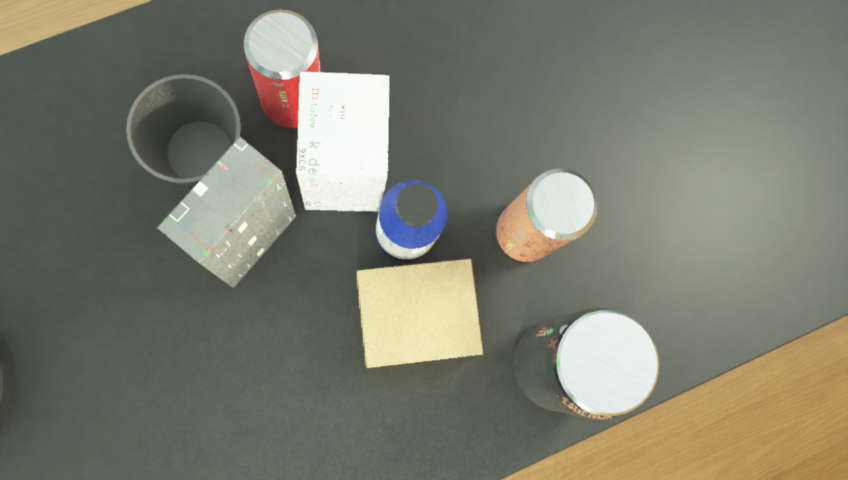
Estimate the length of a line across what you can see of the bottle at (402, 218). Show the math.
Real span: about 5.0 cm
Opposite edges: (378, 214), (443, 227)
Span in the image = sqrt((443 - 378)^2 + (227 - 214)^2) = 66 px
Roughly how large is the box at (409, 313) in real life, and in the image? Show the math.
Real span: about 9.5 cm
Opposite edges: (361, 319), (476, 306)
Span in the image = sqrt((476 - 361)^2 + (319 - 306)^2) = 116 px
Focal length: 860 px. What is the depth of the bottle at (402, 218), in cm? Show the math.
Distance = focal length * real span / span in the image = 860 * 5.0 / 66 = 65.2 cm
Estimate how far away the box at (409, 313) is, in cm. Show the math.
Distance = focal length * real span / span in the image = 860 * 9.5 / 116 = 70.4 cm
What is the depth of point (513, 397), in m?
0.729
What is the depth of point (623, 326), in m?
0.598
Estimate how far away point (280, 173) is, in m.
0.569
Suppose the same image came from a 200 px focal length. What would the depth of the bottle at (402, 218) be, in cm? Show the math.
Distance = focal length * real span / span in the image = 200 * 5.0 / 66 = 15.2 cm
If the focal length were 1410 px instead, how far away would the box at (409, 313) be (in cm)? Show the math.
Distance = focal length * real span / span in the image = 1410 * 9.5 / 116 = 115.5 cm
